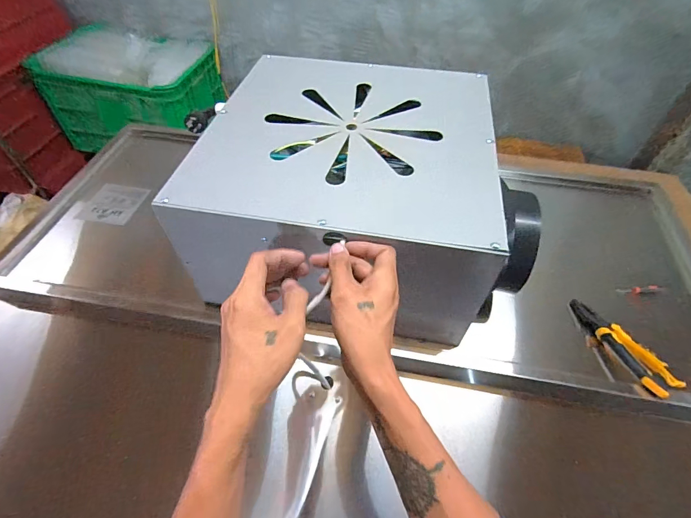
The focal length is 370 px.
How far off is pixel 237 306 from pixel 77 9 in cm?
156.4

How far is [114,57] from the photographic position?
1.142m

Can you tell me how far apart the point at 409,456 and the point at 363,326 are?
0.382 feet

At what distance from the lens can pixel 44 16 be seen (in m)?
1.233

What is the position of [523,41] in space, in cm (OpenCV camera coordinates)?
(55.5, -68.0, 114.5)

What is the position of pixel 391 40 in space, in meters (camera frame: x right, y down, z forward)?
(0.151, -0.727, 1.219)

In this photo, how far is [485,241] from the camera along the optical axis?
38.8 cm

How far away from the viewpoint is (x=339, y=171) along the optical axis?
459mm

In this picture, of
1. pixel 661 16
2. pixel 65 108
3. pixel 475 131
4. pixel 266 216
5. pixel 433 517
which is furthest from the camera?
pixel 65 108

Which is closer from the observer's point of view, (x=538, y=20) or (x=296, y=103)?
(x=296, y=103)

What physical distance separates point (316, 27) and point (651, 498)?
1.415 m

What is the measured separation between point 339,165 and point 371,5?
3.212 feet

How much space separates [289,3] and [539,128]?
0.933 metres

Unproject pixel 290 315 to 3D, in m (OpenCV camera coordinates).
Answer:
(-0.049, 0.050, 0.325)

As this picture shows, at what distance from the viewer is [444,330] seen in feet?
1.767

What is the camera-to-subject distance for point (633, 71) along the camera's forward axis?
1.146 meters

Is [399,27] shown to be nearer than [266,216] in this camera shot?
No

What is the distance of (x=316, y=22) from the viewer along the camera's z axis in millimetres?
1207

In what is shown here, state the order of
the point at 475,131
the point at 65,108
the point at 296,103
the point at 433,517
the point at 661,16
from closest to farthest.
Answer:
the point at 433,517 < the point at 475,131 < the point at 296,103 < the point at 661,16 < the point at 65,108

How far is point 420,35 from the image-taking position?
118.7cm

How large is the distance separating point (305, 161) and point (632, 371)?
0.526 m

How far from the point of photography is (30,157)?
4.096ft

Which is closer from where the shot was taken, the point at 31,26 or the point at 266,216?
the point at 266,216
